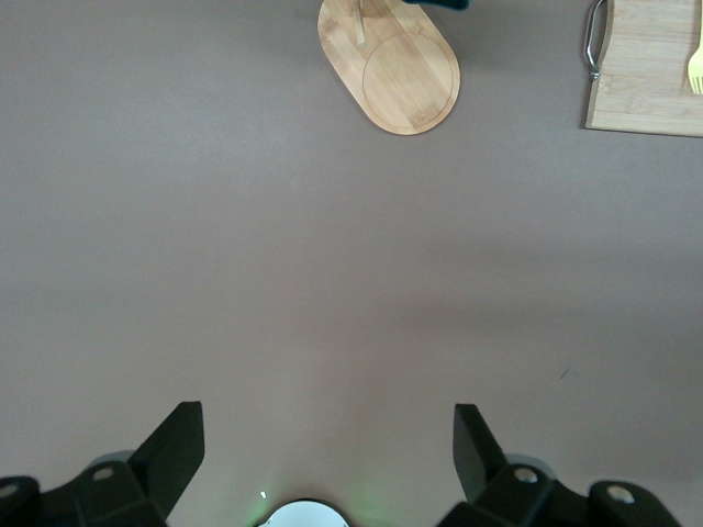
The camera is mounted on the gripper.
Of the two, the spot at pixel x=665, y=59 and the spot at pixel x=153, y=389, which is closest to the camera? spot at pixel x=665, y=59
How far into the scene is the spot at pixel x=25, y=200, counting from the camera? Give it in cm. Leave out the unit. 60.7
Looking at this photo, what's the depth of the spot at pixel x=160, y=118? Give it in cm. Leave out the unit. 58.2
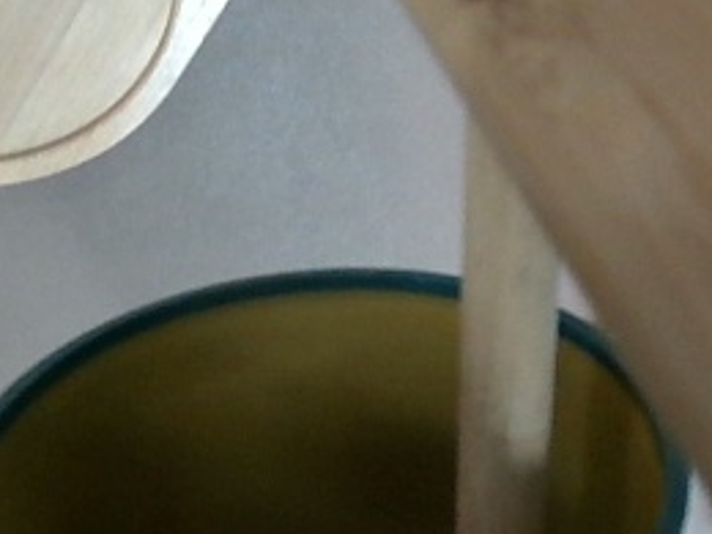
Of the two, the spot at pixel x=612, y=264 and the spot at pixel x=67, y=316, which is closest to the camera? spot at pixel x=612, y=264
How far into the scene is the spot at pixel x=431, y=212, counting from the camera? Give it in cm. Leave out the unit. 40.8
Looking at this photo, what's the depth of the spot at pixel x=329, y=256? Give it in cm. Leave out the unit. 40.8
